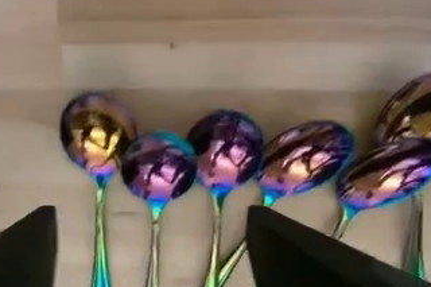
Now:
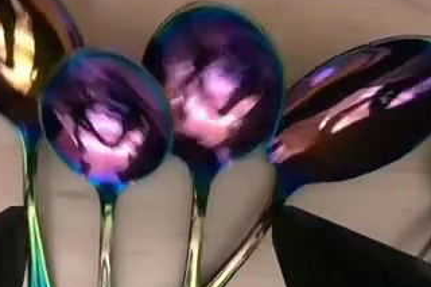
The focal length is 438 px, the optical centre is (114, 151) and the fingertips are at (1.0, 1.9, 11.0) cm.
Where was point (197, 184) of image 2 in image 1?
[218, 200]
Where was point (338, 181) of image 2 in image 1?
[293, 194]
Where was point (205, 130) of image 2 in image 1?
[226, 171]
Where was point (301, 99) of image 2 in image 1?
[272, 151]
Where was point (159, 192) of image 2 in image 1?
[190, 205]
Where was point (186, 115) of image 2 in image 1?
[215, 164]
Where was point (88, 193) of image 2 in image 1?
[140, 211]
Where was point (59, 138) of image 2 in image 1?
[134, 179]
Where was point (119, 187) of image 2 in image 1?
[164, 205]
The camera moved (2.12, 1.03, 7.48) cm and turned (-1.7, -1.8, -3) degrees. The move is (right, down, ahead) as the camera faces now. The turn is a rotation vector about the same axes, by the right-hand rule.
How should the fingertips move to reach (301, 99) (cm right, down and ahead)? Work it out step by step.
Same point in image 1: (272, 151)
Lens distortion: small
Without the rotation = (272, 151) rotated by (1.7, 1.8, 3) degrees = (288, 147)
Shift in y = 147 - 99 = 48 px
Pixels from centre = 147 - 151 = -4 px
Depth = (focal length * move down - pixels from centre * move ahead) / shift = (438 * 1.03 - (-4) * 7.48) / 48 = (451.14 - (-29.92)) / 48 = 481.06 / 48 = 10.0 cm
Right of the camera = (x - centre x) * depth / focal length = (301 - 114) * 10.0 / 438 = 4.3 cm
Down from the camera = (y - centre y) * depth / focal length = (99 - 151) * 10.0 / 438 = -1.2 cm
Offset = (right, down, depth) - fingertips = (4.3, -1.2, 10.0) - (1.0, 1.9, 11.0) = (3.3, -3.1, -1.0) cm
If I closed now, would that point be between the fingertips? no
